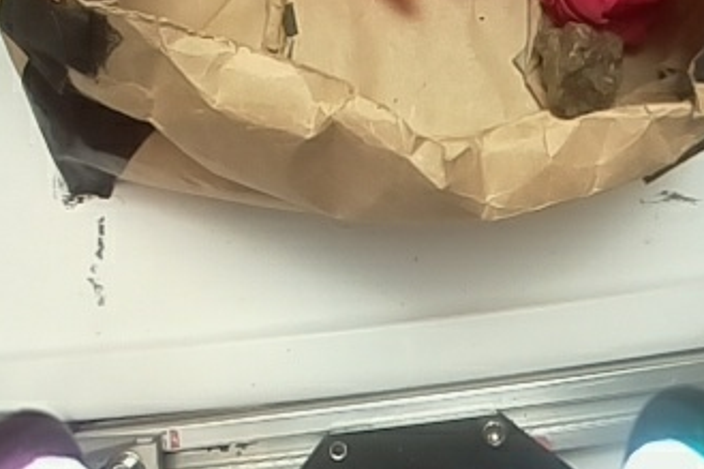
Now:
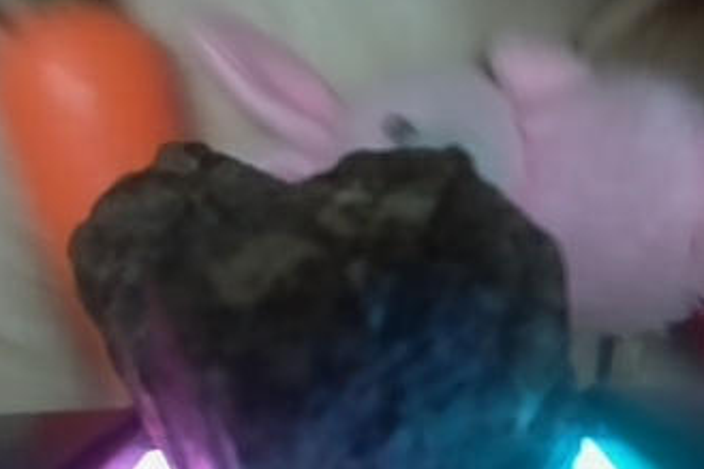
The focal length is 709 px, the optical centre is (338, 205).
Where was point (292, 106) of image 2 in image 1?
out of view
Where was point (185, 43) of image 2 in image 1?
out of view
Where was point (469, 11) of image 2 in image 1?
out of view
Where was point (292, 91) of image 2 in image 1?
out of view
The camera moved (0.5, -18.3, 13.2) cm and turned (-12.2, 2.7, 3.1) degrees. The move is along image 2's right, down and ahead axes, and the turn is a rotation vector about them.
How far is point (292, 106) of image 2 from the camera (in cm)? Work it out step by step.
In image 1: out of view, so can't triangulate
Depth by eye ≈ 11.6 cm
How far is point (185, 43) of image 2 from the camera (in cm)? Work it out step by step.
In image 1: out of view, so can't triangulate
Depth by eye ≈ 11.6 cm
